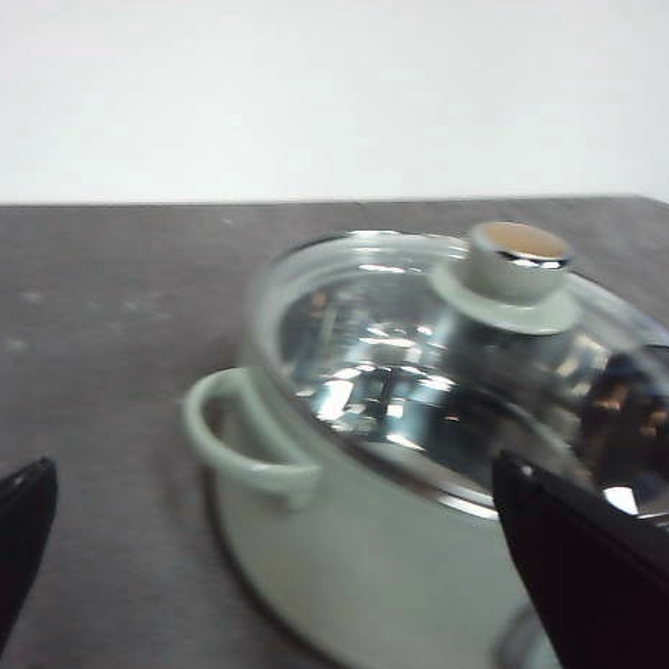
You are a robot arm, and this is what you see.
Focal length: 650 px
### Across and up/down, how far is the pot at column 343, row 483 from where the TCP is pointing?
Right: 1 inch and down: 3 inches.

